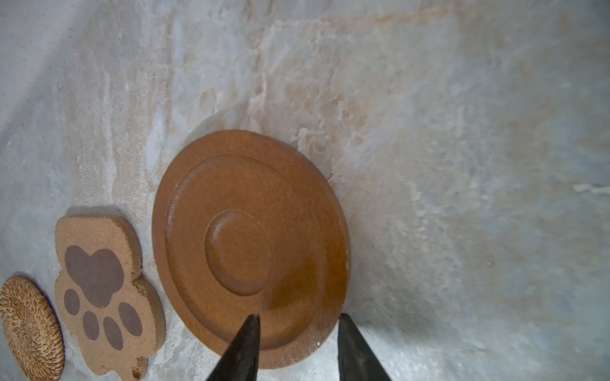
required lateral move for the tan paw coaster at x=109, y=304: Left
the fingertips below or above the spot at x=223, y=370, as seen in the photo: Above
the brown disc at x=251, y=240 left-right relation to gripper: Left
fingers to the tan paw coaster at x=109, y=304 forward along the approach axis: 46 millimeters
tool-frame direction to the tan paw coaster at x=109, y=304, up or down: Down
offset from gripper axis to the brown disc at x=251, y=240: Left 19 millimeters, up 27 millimeters
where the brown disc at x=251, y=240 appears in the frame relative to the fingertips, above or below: Above
